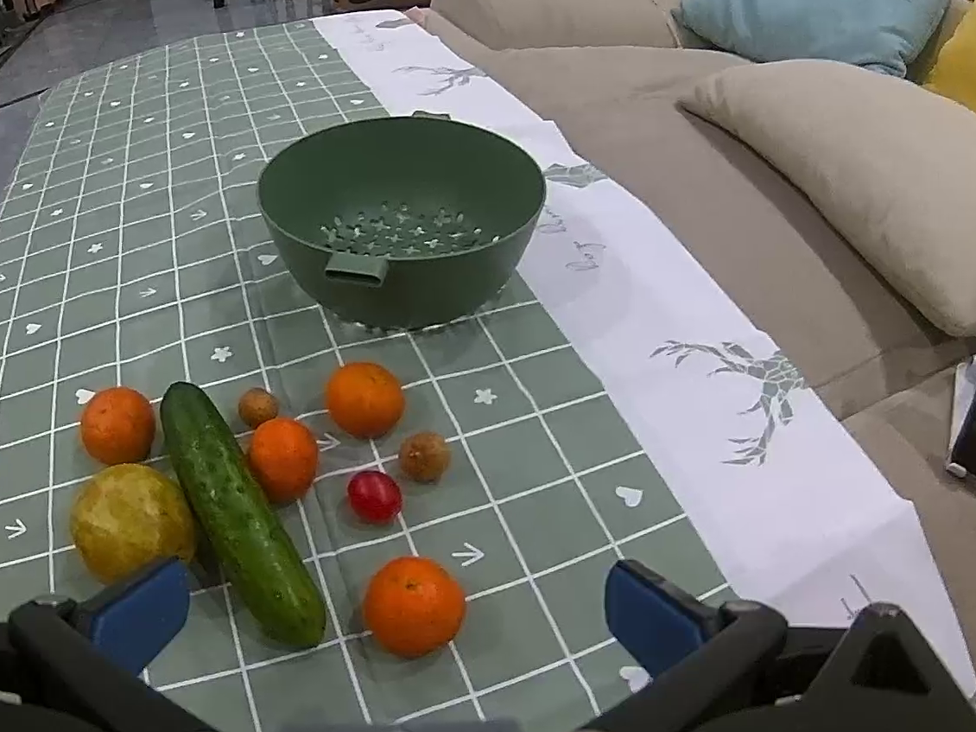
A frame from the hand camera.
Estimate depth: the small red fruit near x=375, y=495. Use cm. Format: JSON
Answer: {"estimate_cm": 32.3}
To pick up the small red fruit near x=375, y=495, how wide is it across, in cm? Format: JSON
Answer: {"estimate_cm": 3.0}
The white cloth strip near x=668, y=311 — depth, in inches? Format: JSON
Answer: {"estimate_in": 17.2}
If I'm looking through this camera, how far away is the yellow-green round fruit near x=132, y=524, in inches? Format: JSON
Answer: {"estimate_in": 10.8}
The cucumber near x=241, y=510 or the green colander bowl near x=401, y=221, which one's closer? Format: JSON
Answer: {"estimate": "cucumber"}
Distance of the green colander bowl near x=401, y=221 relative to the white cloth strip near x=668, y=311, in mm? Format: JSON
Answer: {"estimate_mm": 222}
